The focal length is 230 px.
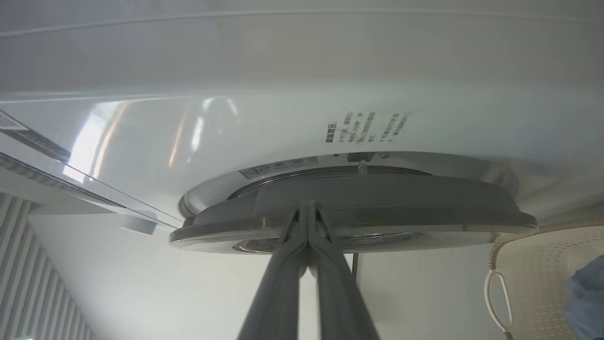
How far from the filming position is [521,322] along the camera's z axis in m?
0.377

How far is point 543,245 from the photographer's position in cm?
35.8

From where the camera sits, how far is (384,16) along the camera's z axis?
0.085 meters

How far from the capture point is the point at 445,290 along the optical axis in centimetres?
79.9

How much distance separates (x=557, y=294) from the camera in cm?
37.4

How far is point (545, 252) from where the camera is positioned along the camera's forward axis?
0.364 metres

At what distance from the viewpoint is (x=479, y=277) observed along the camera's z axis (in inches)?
25.67

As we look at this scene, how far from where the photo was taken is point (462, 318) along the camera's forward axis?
70.5 cm

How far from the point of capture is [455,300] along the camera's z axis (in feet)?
2.449
